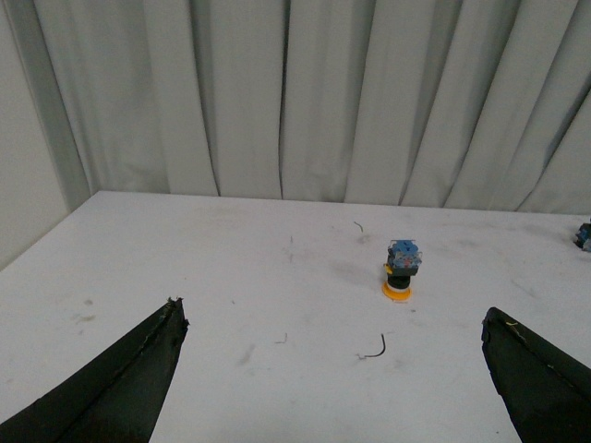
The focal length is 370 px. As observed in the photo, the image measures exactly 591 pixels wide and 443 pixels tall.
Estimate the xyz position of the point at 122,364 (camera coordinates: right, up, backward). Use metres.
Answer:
(-0.035, -0.028, -0.074)

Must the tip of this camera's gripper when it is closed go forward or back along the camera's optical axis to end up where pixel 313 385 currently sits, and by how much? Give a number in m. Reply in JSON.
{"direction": "forward", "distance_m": 0.260}

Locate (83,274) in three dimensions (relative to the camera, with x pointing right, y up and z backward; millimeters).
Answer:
(-288, -65, -498)

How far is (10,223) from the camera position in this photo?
513mm

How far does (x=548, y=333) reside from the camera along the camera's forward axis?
43.6 cm

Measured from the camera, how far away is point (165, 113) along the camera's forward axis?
0.59 m

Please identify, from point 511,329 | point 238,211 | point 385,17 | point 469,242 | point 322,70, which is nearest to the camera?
point 511,329

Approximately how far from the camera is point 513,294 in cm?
49.4

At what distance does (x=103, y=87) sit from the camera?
0.58 metres

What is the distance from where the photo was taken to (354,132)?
1.994 feet

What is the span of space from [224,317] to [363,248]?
244mm

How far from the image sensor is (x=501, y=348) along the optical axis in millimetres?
91

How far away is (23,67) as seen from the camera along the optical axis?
1.669 feet

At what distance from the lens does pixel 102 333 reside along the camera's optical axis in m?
0.41

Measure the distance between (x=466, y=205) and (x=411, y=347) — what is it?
0.38m

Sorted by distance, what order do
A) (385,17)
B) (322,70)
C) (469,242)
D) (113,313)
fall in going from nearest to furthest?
(113,313)
(385,17)
(322,70)
(469,242)

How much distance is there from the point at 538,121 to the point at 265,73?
0.44 metres

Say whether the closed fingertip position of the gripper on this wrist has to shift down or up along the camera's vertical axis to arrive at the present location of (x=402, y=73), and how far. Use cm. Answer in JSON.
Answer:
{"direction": "up", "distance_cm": 24.8}

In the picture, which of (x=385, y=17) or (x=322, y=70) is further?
(x=322, y=70)

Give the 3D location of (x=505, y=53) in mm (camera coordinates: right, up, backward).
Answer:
(302, 248, -524)

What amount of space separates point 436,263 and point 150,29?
1.759 ft

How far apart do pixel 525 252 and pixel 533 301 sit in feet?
0.41

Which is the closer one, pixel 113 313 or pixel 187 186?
pixel 113 313

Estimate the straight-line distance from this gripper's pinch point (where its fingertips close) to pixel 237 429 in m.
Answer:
0.28

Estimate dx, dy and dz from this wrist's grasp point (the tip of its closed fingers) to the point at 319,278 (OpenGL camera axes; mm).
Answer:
(24, -49, -406)

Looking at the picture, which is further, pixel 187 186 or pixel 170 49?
pixel 187 186

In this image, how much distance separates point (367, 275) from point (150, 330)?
1.497 feet
